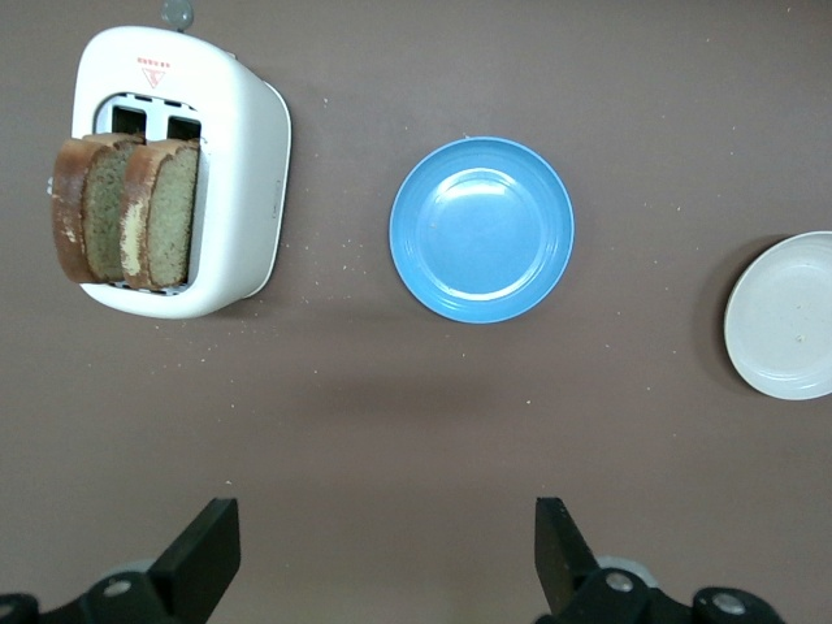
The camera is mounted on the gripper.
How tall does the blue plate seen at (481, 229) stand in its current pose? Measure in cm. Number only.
2.1
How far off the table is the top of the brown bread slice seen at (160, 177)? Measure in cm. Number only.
23.5
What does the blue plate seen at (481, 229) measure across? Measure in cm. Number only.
19.7
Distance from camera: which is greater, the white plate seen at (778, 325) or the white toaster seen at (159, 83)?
white plate
